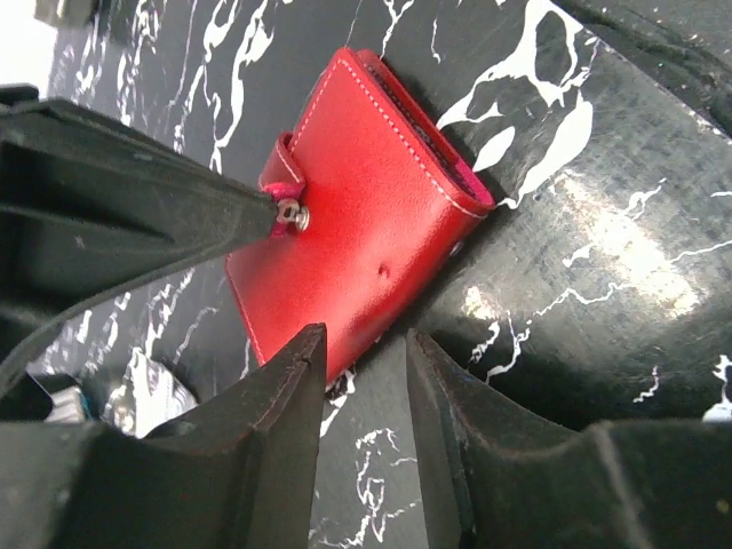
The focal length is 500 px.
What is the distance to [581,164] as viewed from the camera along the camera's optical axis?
0.115m

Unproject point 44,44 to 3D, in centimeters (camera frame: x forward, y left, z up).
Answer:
(57.9, 37.6, 26.9)

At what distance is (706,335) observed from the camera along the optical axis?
0.097 metres

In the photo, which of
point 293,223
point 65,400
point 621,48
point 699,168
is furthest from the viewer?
point 65,400

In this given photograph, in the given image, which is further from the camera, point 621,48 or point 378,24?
point 378,24

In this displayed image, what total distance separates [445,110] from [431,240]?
42 millimetres

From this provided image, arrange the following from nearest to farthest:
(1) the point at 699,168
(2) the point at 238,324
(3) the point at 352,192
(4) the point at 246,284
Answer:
(1) the point at 699,168, (3) the point at 352,192, (4) the point at 246,284, (2) the point at 238,324

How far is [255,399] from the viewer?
0.089 meters

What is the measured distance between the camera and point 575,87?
0.116m

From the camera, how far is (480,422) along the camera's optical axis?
76mm

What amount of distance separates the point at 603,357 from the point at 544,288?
0.021 meters

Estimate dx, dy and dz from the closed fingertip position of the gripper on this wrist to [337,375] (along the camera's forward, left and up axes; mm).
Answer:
(17, 9, -15)

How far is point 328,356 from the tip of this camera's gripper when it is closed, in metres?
0.019

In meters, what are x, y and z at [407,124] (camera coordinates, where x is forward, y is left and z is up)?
(0.136, -0.012, 0.041)

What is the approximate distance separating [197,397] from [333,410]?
0.388ft

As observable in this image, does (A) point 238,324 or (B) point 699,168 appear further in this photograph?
(A) point 238,324

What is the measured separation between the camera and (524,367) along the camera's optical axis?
0.126 metres

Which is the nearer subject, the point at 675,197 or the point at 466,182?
the point at 675,197

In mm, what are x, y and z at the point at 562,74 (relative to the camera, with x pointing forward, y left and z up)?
(119, -48, 48)

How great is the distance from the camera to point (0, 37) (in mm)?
557

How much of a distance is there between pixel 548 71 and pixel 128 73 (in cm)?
33.2

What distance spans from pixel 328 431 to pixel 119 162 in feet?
0.381

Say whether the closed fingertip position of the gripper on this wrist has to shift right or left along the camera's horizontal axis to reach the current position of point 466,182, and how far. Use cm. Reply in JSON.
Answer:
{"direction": "right", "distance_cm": 2.7}

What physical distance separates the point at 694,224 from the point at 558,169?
33 mm

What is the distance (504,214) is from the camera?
13.1 centimetres

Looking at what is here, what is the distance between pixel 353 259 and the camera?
0.495 feet

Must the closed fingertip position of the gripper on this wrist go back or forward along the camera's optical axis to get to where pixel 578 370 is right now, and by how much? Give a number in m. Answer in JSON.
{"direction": "back", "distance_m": 0.033}
